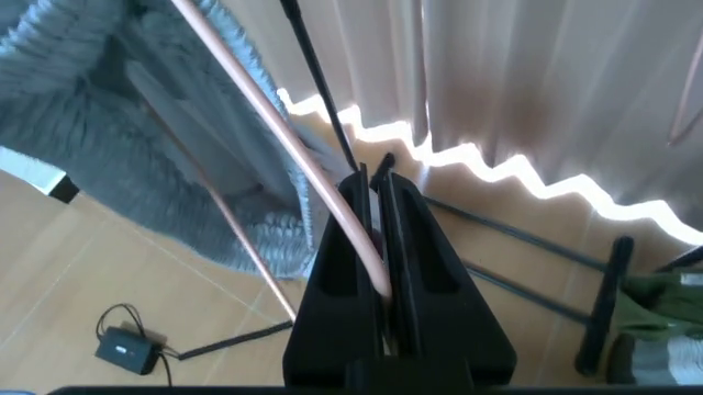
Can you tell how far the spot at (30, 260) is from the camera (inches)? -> 56.0 inches
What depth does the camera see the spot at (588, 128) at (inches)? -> 32.6 inches
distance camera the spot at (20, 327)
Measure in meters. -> 1.306 meters
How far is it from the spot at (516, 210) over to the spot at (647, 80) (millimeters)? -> 456 millimeters
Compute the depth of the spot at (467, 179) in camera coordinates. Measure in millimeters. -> 1115 millimeters
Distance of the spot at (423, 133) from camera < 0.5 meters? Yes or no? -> No
